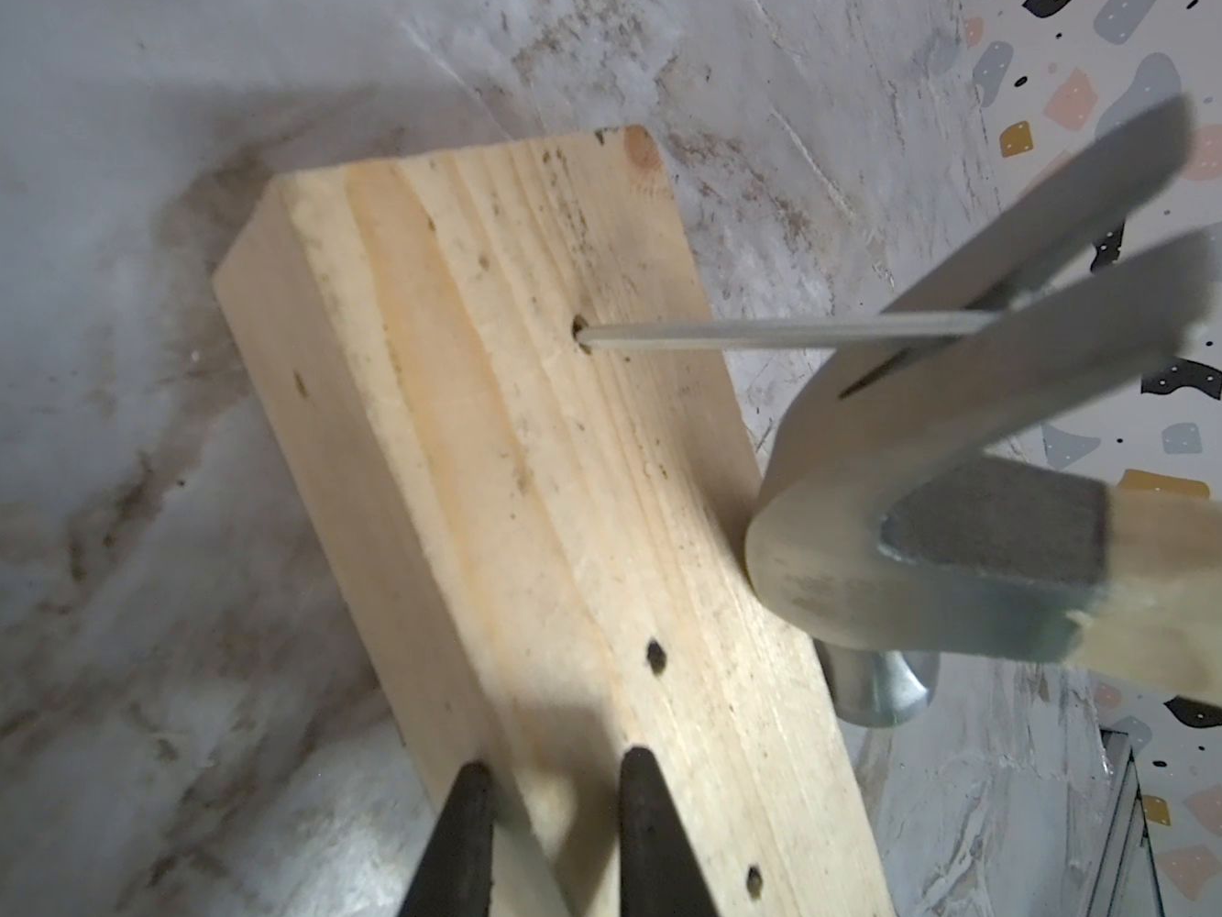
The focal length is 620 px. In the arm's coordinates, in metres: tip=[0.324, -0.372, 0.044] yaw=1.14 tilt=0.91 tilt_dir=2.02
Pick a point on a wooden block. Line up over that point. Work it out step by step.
Wooden block: pixel (568, 540)
Spot straight below the gripper: (531, 794)
Offset right in the image ≈ 0.000 m
Offset up in the image ≈ 0.036 m
Image right, in the arm's axes = (cos(yaw), sin(yaw)) = (cos(1.14), sin(1.14)) = (0.418, 0.909)
Image up, in the arm's axes = (-sin(yaw), cos(yaw)) = (-0.909, 0.418)
Move = offset right × image right + offset up × image up = 0.000 × (0.418, 0.909) + 0.036 × (-0.909, 0.418) = (-0.033, 0.015) m
Goal = tip + move = (0.324, -0.372) + (-0.033, 0.015) = (0.291, -0.357) m
Length of the move = √((-0.033)² + 0.015²) = 0.036 m
Lined up to begin with (within 0.02 m)? 0.036 ≥ 0.02, so no
